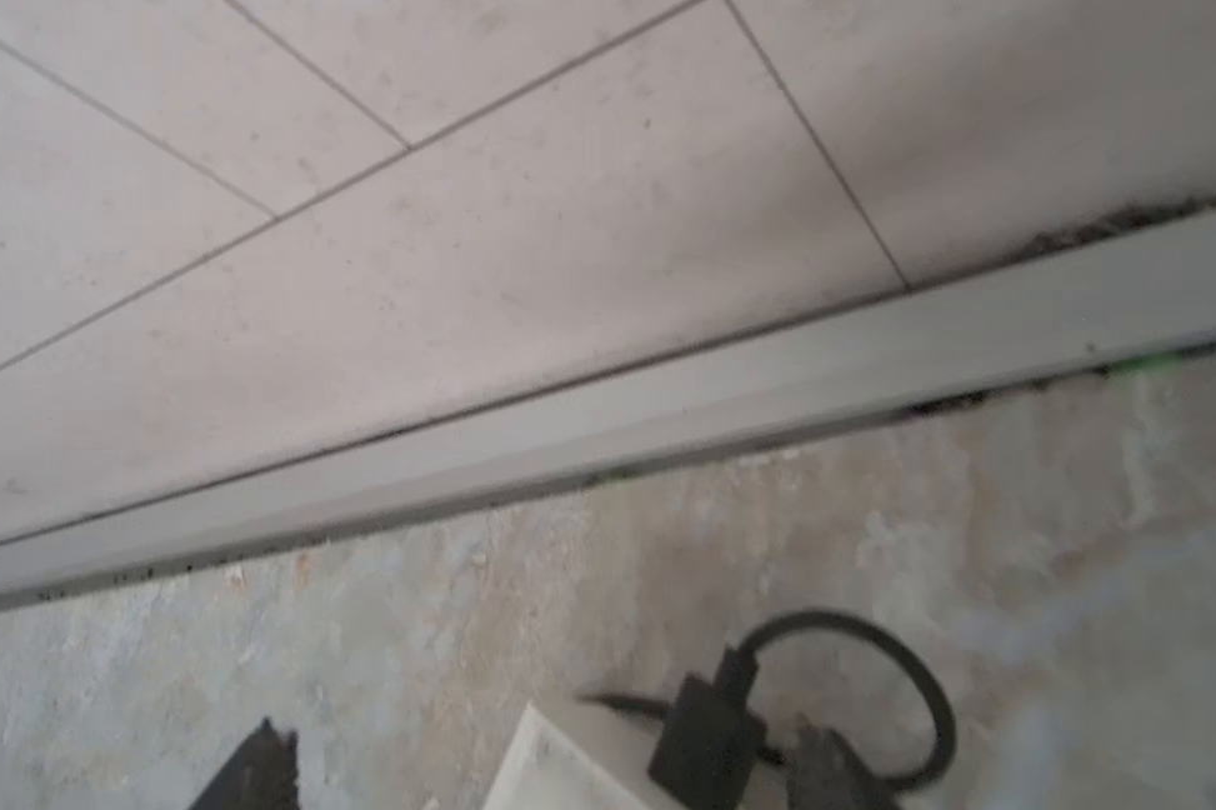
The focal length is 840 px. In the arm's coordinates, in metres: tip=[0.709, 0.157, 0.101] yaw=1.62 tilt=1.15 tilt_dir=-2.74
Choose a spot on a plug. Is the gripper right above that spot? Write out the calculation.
Plug: at (709, 751)
Going straight down, the gripper lands at: (736, 802)
Gap right in the picture ≈ -0.003 m
Gap up in the picture ≈ 0.006 m
Picture right, in the arm's axes = (cos(yaw), sin(yaw)) = (cos(1.62), sin(1.62)) = (-0.049, 0.999)
Picture up, in the arm's axes = (-sin(yaw), cos(yaw)) = (-0.999, -0.049)
Move = gap right × picture right + gap up × picture up = -0.003 × (-0.049, 0.999) + 0.006 × (-0.999, -0.049) = (-0.006, -0.003) m
Target = tip + move = (0.709, 0.157) + (-0.006, -0.003) = (0.703, 0.154) m
Length of the move = √((-0.006)² + (-0.003)²) = 0.007 m
Lined up (within 0.02 m)? 0.007 < 0.02, so yes
